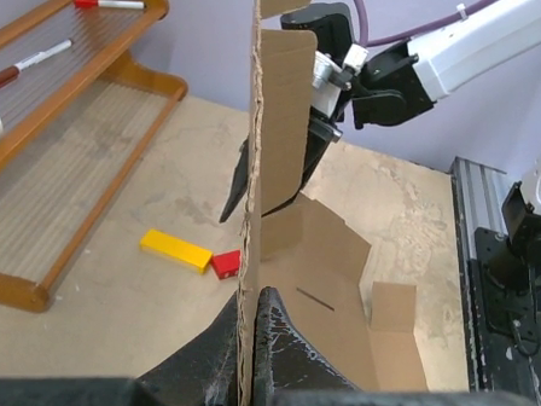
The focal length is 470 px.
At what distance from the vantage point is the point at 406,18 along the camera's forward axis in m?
0.76

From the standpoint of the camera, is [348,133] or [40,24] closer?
[40,24]

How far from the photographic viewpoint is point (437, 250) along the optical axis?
27.23 inches

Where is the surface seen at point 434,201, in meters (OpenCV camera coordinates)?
(0.275, -0.003, 0.784)

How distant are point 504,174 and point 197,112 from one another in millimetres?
584

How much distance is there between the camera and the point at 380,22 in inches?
30.26

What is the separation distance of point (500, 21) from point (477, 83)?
40.0 cm

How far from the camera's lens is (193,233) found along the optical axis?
0.62m

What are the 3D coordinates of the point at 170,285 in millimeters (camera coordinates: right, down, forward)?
(-117, 98, 553)

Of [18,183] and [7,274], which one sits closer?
[7,274]

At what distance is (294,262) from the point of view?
1.703 ft

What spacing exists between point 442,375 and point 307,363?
51.4cm

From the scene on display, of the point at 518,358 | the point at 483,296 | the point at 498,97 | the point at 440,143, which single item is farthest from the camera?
the point at 440,143

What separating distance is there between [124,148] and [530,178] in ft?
1.86

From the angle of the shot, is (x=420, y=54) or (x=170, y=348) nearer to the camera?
(x=420, y=54)

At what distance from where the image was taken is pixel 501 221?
0.77 meters

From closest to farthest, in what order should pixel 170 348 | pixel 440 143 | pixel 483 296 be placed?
pixel 170 348, pixel 483 296, pixel 440 143

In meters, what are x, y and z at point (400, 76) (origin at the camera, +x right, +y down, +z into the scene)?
(0.127, -0.123, 0.461)

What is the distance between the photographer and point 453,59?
0.45 m

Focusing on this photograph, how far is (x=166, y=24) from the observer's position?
0.86 m

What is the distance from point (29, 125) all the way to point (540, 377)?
63.5 centimetres

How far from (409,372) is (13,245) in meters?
0.48

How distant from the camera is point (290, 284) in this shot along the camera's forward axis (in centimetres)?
49.4
